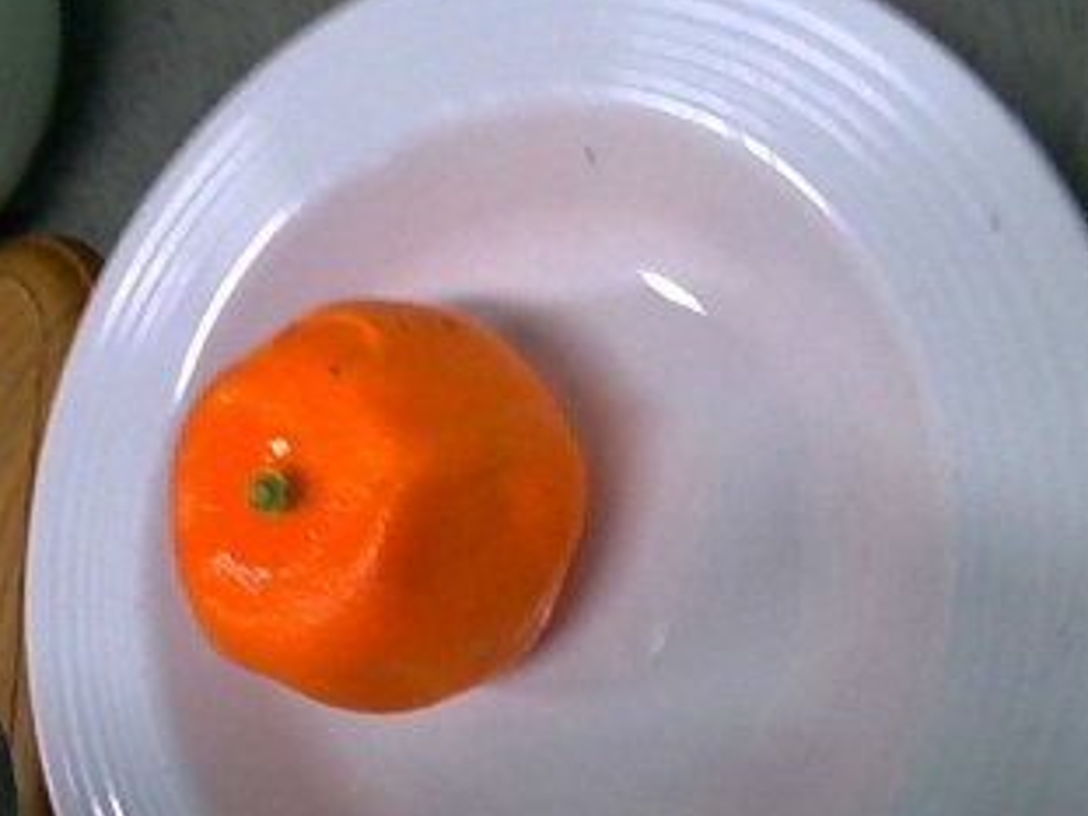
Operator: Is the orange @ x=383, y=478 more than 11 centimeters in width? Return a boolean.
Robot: false
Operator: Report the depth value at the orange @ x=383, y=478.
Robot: 21.8 centimeters
